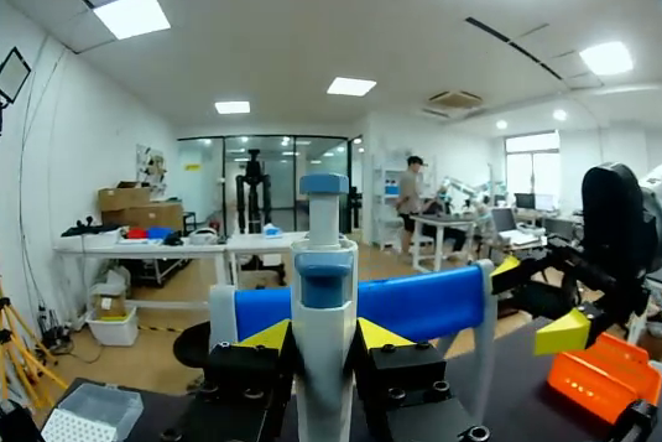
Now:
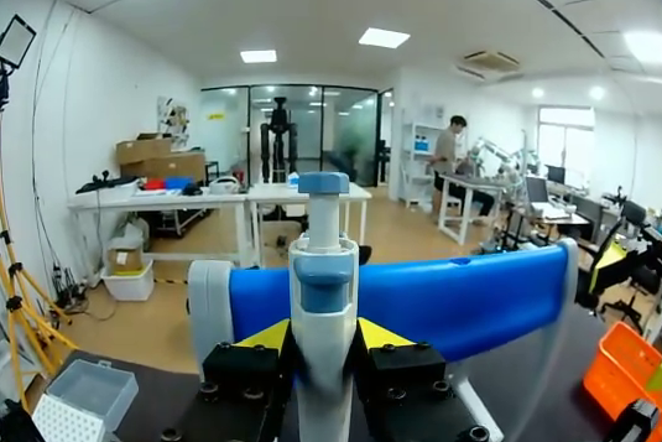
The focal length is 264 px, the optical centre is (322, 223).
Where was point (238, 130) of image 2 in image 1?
[213, 181]
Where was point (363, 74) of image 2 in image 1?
[332, 123]
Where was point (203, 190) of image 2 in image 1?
[183, 240]
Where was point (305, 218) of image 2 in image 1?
[281, 266]
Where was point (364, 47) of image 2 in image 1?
[333, 97]
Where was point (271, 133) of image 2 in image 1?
[246, 184]
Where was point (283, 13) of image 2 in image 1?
[257, 65]
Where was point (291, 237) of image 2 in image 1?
[270, 284]
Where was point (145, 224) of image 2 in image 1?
[127, 272]
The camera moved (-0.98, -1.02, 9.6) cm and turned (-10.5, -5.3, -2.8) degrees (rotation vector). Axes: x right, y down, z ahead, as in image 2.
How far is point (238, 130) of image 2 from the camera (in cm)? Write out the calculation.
Same point in image 1: (213, 181)
Lens distortion: too large to triangulate
Estimated depth: about 532.8 cm
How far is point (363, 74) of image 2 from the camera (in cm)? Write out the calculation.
Same point in image 1: (332, 123)
Lens distortion: too large to triangulate
Estimated depth: about 499.2 cm
